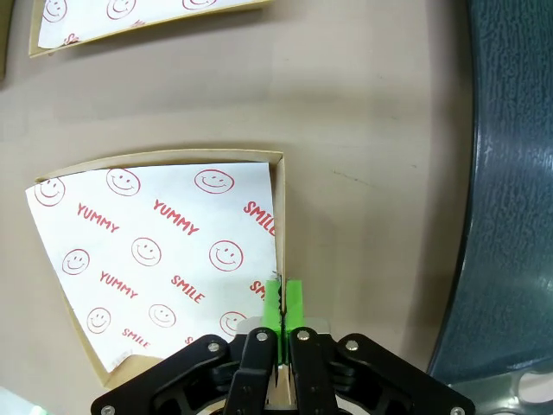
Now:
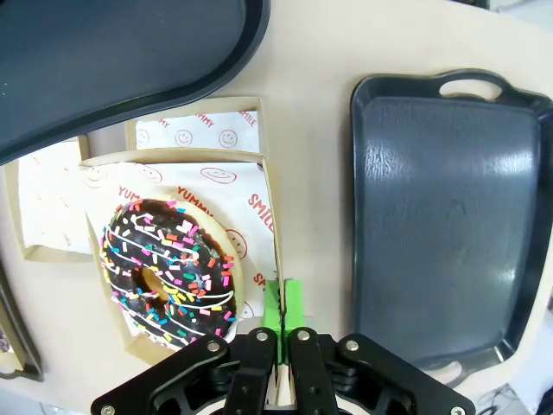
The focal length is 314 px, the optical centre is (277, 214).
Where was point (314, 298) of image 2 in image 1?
[372, 183]
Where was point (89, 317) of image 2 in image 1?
out of view
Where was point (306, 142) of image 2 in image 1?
out of view
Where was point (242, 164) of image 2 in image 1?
moved
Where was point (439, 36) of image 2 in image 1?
out of view
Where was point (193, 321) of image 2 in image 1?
out of view
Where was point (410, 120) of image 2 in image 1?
out of view
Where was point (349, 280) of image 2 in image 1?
[450, 147]
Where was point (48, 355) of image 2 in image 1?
out of view
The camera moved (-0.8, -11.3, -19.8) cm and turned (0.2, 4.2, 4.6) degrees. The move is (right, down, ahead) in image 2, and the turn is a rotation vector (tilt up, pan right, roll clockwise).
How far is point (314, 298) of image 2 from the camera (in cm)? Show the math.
Same point in image 1: (372, 183)
Lens distortion: small
With the camera's turn undone = (372, 183) rotated by (-0.2, -4.2, -4.6) degrees = (345, 178)
Disparity in y = 178 - 298 = -120 px
Pixels from centre = 178 - 214 = -36 px
Depth = (focal length · move down - pixels from centre · move ahead) / disparity = (314 · (-11.3) - (-36) · (-19.8)) / (-120) = (-3548.2 - 712.8) / (-120) = -4261 / (-120) = 35.5 cm
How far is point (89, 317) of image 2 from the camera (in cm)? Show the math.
Same point in image 1: out of view, so can't triangulate
Depth by eye ≈ 35.6 cm
